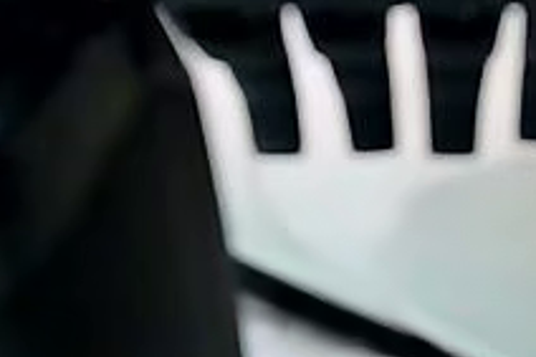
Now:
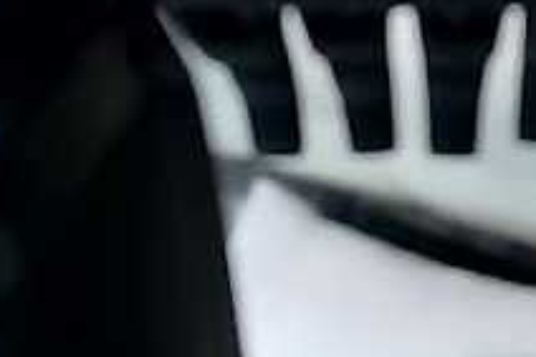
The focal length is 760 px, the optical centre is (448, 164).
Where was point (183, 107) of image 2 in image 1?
on the gripper
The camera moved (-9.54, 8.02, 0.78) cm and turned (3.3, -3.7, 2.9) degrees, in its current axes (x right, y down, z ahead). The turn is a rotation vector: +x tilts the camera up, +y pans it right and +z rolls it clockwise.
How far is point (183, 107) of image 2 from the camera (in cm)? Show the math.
Same point in image 1: it moves with the camera, so can't triangulate
Depth ~ 7.5 cm
